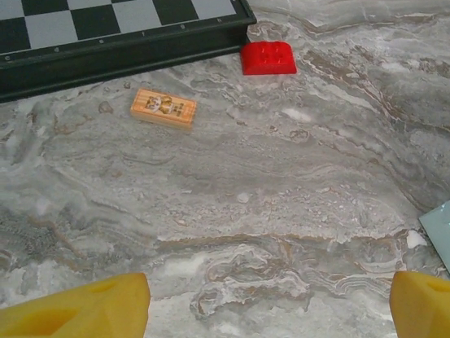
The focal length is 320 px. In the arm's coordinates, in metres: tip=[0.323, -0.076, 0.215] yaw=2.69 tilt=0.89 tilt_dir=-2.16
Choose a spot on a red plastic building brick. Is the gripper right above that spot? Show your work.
Red plastic building brick: pixel (268, 56)
Spot straight below the gripper: (231, 308)
Error right in the picture ≈ 0.028 m
Error up in the picture ≈ 0.260 m
Picture right, in the arm's axes = (cos(yaw), sin(yaw)) = (cos(2.69), sin(2.69)) = (-0.900, 0.436)
Picture up, in the arm's axes = (-sin(yaw), cos(yaw)) = (-0.436, -0.900)
Move = error right × picture right + error up × picture up = 0.028 × (-0.900, 0.436) + 0.260 × (-0.436, -0.900) = (-0.139, -0.222) m
Goal = tip + move = (0.323, -0.076) + (-0.139, -0.222) = (0.184, -0.298) m
Distance to move = √((-0.139)² + (-0.222)²) = 0.262 m
Lined up (within 0.02 m)? 0.262 ≥ 0.02, so no
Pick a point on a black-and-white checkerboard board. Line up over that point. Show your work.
Black-and-white checkerboard board: pixel (123, 8)
Spot straight below the gripper: (231, 308)
Error right in the picture ≈ -0.126 m
Error up in the picture ≈ 0.279 m
Picture right, in the arm's axes = (cos(yaw), sin(yaw)) = (cos(2.69), sin(2.69)) = (-0.900, 0.436)
Picture up, in the arm's axes = (-sin(yaw), cos(yaw)) = (-0.436, -0.900)
Move = error right × picture right + error up × picture up = -0.126 × (-0.900, 0.436) + 0.279 × (-0.436, -0.900) = (-0.008, -0.306) m
Goal = tip + move = (0.323, -0.076) + (-0.008, -0.306) = (0.315, -0.382) m
Distance to move = √((-0.008)² + (-0.306)²) = 0.306 m
Lined up to begin with (within 0.02 m)? 0.306 ≥ 0.02, so no
